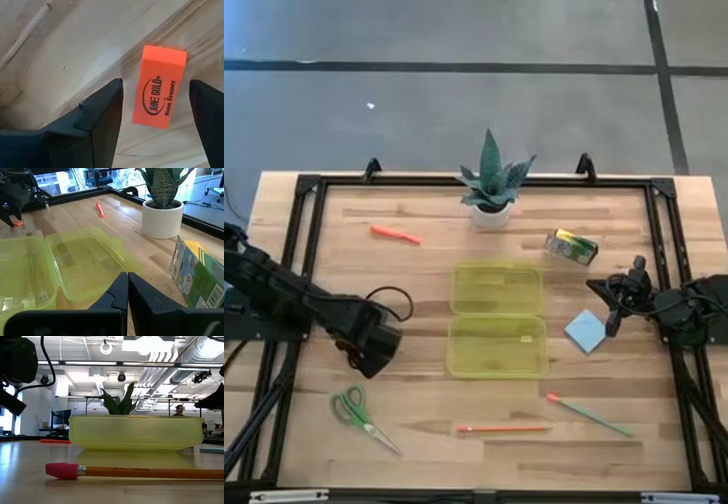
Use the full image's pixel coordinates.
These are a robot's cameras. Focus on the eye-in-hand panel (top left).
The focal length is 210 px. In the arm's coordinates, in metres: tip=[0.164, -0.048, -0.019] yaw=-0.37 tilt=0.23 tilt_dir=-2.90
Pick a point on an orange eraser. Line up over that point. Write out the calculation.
Orange eraser: pixel (161, 67)
Where the gripper would land: (161, 90)
Offset right in the picture ≈ -0.001 m
Offset up in the picture ≈ 0.014 m
Picture right, in the arm's axes = (cos(yaw), sin(yaw)) = (cos(-0.37), sin(-0.37)) = (0.932, -0.362)
Picture up, in the arm's axes = (-sin(yaw), cos(yaw)) = (0.362, 0.932)
Move = offset right · picture right + offset up · picture up = -0.001 · (0.932, -0.362) + 0.014 · (0.362, 0.932) = (0.004, 0.013) m
Goal = tip + move = (0.164, -0.048) + (0.004, 0.013) = (0.168, -0.035) m
Distance to move = √(0.004² + 0.013²) = 0.014 m
Lined up before the move (within 0.02 m)? 0.014 < 0.02, so yes
